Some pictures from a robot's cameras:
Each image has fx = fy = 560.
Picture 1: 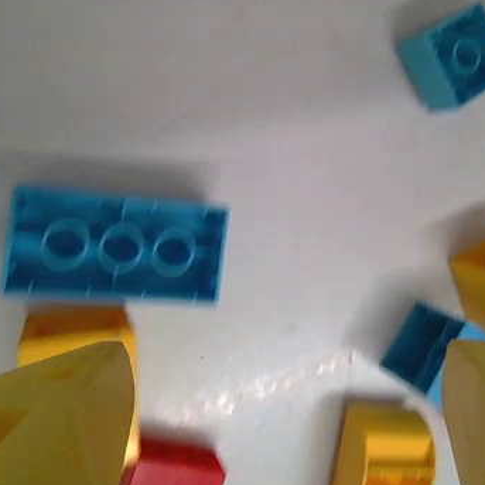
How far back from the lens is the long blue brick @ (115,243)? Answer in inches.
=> It's roughly 6.7 inches from the lens.
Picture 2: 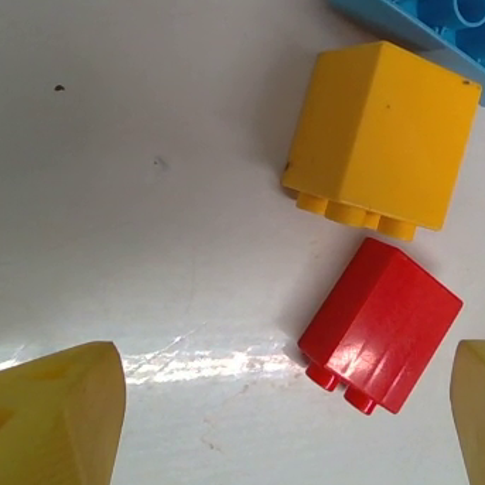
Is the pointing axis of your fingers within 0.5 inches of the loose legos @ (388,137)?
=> No
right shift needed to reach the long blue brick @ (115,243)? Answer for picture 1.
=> No
